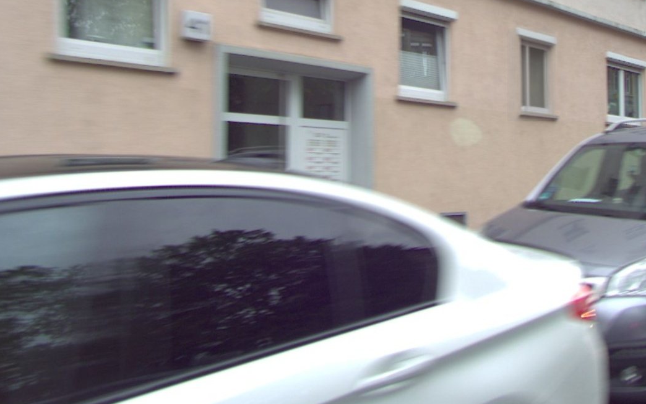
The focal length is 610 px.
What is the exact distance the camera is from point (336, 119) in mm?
7930

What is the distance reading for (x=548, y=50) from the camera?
10.3m

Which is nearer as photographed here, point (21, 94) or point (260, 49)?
point (21, 94)

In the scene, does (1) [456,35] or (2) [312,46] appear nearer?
(2) [312,46]

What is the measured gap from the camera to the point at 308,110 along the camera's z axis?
9.13 metres

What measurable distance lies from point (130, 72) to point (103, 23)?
0.62 meters

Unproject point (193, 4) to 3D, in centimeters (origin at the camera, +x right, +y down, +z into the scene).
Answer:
(-135, -201, 651)

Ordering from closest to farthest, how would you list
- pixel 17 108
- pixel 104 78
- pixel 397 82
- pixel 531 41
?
pixel 17 108 → pixel 104 78 → pixel 397 82 → pixel 531 41

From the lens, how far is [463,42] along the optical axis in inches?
350

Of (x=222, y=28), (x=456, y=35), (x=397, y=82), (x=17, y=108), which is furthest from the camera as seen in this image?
(x=456, y=35)

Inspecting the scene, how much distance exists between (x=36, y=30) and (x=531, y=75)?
7570 mm

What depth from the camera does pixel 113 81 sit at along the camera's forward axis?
6.10m

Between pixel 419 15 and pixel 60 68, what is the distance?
4818mm

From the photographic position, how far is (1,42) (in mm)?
5542

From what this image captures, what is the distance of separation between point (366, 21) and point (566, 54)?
182 inches

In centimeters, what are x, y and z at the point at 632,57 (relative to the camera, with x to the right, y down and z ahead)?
(627, -278, 1170)

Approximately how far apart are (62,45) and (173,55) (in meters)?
1.03

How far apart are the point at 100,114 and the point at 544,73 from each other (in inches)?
295

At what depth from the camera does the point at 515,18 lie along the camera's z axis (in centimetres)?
960

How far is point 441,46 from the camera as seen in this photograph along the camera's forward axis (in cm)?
893

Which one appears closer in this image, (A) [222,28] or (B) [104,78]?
(B) [104,78]

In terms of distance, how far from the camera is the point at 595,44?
36.1 ft

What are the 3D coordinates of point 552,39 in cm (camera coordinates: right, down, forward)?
(399, -270, 1013)
